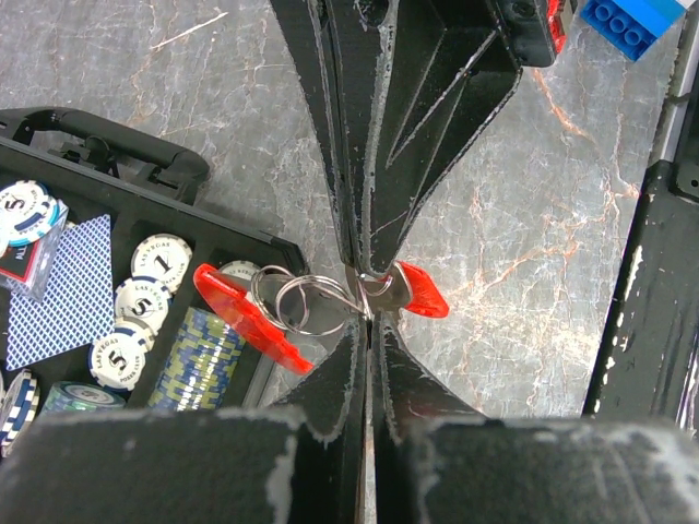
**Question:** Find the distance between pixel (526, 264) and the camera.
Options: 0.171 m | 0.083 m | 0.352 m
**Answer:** 0.352 m

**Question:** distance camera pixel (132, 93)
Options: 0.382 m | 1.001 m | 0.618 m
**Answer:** 0.382 m

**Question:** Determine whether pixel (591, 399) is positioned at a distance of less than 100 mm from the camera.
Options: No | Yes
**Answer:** No

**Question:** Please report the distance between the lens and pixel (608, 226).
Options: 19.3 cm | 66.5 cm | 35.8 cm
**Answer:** 35.8 cm

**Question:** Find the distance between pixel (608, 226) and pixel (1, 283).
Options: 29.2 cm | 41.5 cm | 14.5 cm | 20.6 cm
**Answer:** 41.5 cm

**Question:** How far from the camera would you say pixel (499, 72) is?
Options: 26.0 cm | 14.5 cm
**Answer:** 14.5 cm

